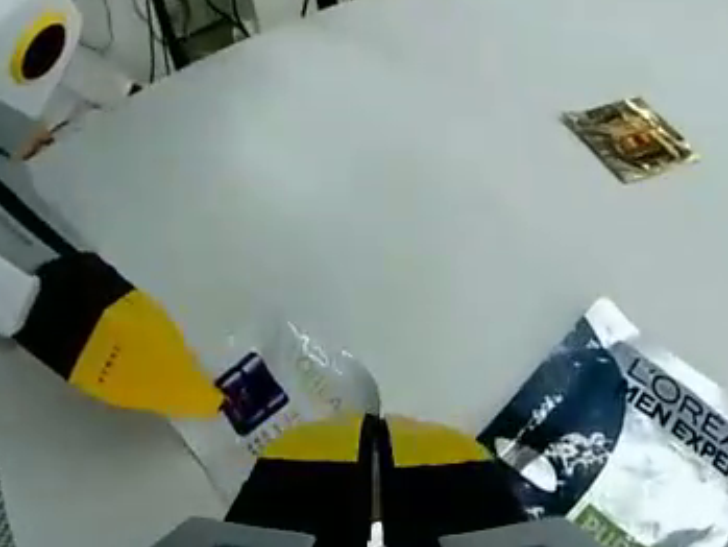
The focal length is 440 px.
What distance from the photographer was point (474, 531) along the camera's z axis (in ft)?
0.204

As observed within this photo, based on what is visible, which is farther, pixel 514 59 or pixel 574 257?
pixel 514 59

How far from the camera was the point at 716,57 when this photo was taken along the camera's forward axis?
26.4 centimetres

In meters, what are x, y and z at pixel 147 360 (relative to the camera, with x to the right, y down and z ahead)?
(-0.063, 0.026, 0.115)

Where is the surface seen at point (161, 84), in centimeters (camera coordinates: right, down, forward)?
(-18.2, -16.2, 33.6)

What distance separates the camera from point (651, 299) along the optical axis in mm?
148

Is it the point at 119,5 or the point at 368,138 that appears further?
the point at 119,5

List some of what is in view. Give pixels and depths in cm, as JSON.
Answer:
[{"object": "small gold foil packet", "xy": [628, 136], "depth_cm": 20.8}, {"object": "table", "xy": [405, 117], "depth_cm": 24.4}]

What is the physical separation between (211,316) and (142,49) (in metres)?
1.601

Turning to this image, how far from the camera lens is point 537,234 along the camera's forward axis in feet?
0.583

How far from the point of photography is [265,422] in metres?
0.140

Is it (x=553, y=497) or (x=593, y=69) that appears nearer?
(x=553, y=497)

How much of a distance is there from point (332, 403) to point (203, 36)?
265.1 cm

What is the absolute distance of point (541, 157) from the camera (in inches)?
8.17

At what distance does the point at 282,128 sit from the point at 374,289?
0.136 meters

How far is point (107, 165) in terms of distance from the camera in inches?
10.45

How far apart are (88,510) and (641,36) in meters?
0.490

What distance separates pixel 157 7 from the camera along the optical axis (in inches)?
43.74
